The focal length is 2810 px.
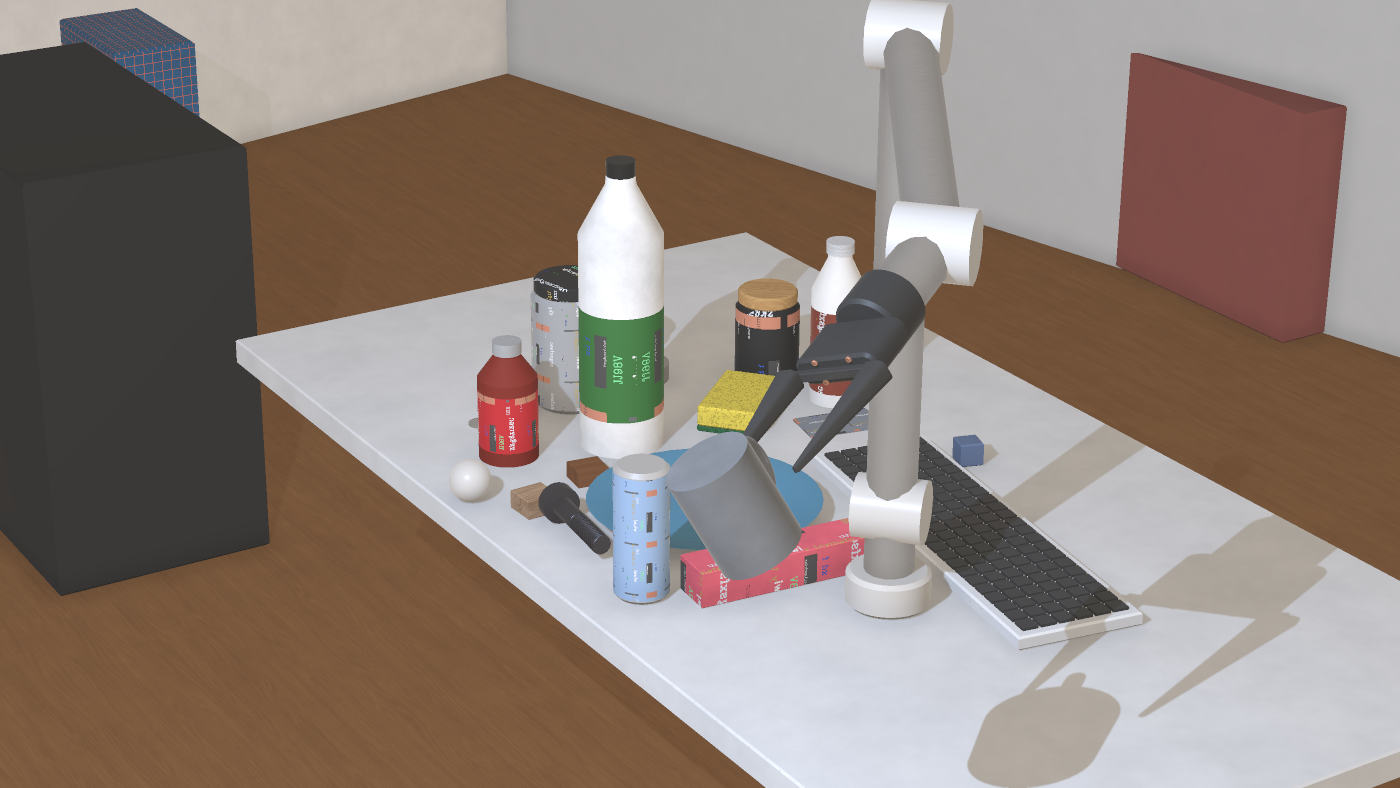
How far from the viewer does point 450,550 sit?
14.892ft

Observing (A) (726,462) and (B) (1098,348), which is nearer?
(A) (726,462)

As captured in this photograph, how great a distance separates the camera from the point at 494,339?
2.876 metres

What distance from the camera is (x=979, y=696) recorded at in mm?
2463

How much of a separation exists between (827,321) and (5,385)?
1849 millimetres

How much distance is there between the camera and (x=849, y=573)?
2606 mm

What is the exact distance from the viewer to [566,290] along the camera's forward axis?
2964mm

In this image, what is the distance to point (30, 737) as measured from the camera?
3.984 m

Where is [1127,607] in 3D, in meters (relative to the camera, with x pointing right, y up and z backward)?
(0.393, -0.196, -2.584)

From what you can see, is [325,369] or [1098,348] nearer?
[325,369]

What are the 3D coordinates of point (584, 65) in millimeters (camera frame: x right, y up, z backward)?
(-278, 790, -6765)

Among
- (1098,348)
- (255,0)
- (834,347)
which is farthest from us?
(255,0)

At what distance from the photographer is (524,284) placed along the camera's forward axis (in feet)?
11.085

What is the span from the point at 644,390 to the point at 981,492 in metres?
0.364

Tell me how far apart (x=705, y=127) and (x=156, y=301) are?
7.968 feet

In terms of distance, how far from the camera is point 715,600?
261.4 centimetres

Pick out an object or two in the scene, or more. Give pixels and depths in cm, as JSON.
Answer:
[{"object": "block", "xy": [527, 500], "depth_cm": 277.7}, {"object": "can", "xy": [641, 529], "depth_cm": 258.2}]

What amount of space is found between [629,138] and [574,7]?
1.390ft
